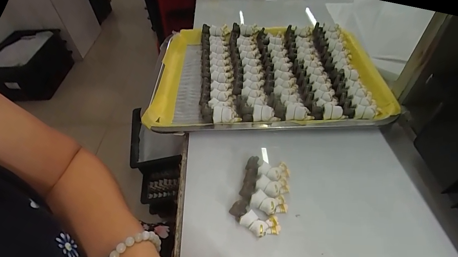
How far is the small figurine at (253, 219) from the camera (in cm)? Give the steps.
Edge pixels: (230, 208), (279, 232)
Real size ≈ 5.4 cm
Size in pixels = √((279 − 230)² + (232 − 208)²) = 55 px
Focal length ≈ 250 px
Distance = focal length × real size ÷ size in pixels = 250 × 5.4 ÷ 55 = 24.5 cm
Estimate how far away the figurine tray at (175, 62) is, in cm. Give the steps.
Edge pixels: (141, 114), (400, 106)
Real size ≈ 42.1 cm
Size in pixels = √((400 − 141)² + (114 − 106)²) = 259 px
Distance = focal length × real size ÷ size in pixels = 250 × 42.1 ÷ 259 = 40.6 cm
